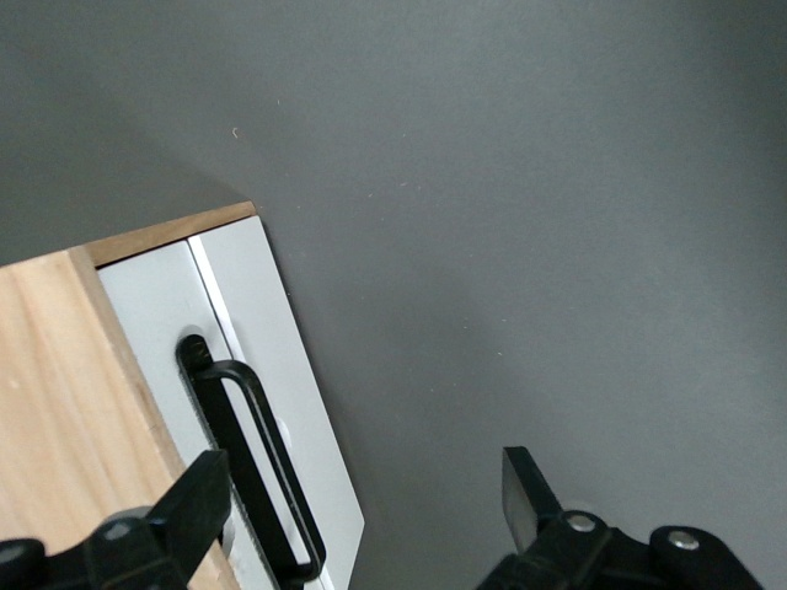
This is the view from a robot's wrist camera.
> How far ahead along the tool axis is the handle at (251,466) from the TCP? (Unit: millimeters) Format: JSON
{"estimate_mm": 133}
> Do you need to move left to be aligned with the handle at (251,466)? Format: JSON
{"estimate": true}
